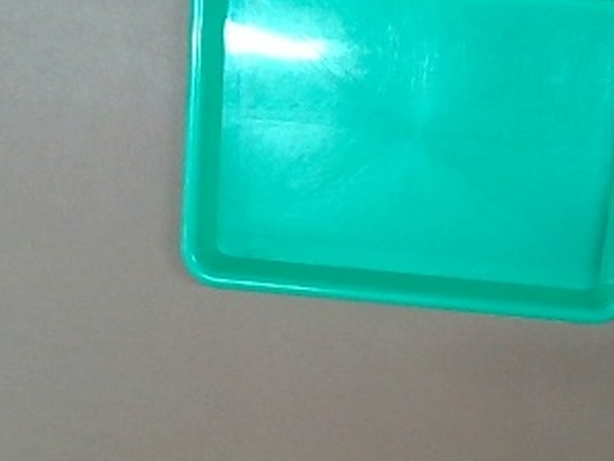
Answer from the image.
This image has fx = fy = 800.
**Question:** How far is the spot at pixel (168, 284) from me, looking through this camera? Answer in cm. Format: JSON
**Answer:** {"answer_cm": 63.8}

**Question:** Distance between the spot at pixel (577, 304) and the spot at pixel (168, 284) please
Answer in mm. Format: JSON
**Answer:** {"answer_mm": 315}

